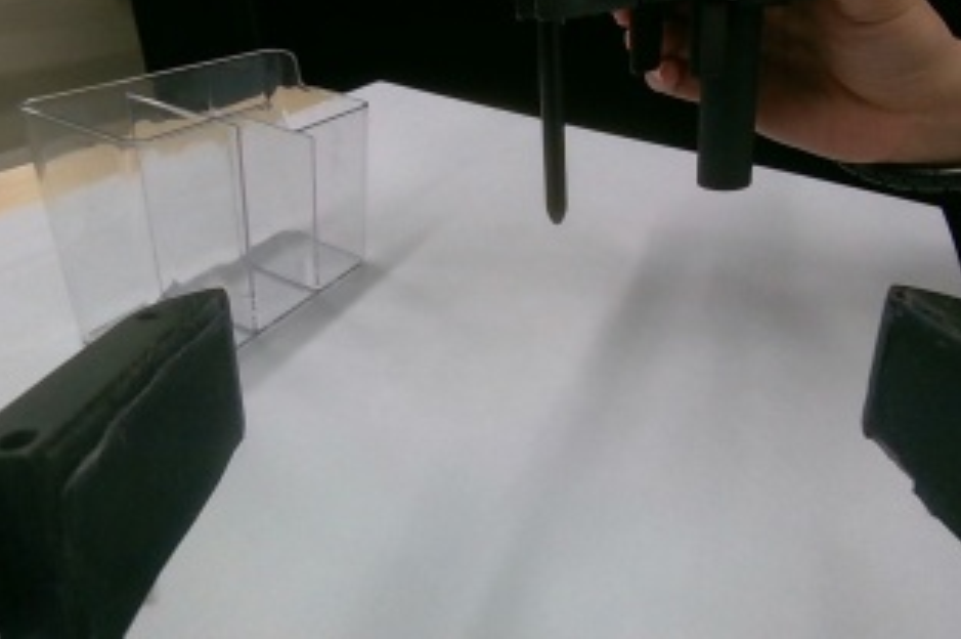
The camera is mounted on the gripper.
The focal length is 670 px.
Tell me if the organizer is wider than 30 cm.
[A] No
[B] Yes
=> A
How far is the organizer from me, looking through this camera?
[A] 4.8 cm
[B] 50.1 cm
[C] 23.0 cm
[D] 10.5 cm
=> C
